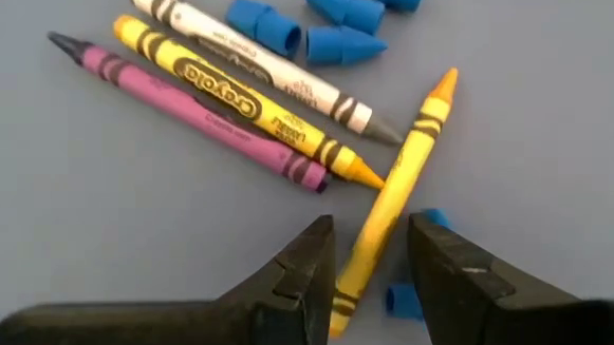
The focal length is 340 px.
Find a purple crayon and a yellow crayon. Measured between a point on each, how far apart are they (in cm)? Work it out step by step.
Purple crayon: at (104, 63), depth ≈ 9.8 cm
Yellow crayon: at (149, 41), depth ≈ 9.8 cm
Difference in the image plane ≈ 1.4 cm
Depth difference = 9.8 - 9.8 = 0.0 cm
Distance = √(difference in the image plane² + depth difference²) = √(1.4² + 0.0²) = 1.4 cm
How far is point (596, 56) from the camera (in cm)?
11.6
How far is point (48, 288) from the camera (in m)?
0.10
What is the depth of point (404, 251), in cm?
10.9
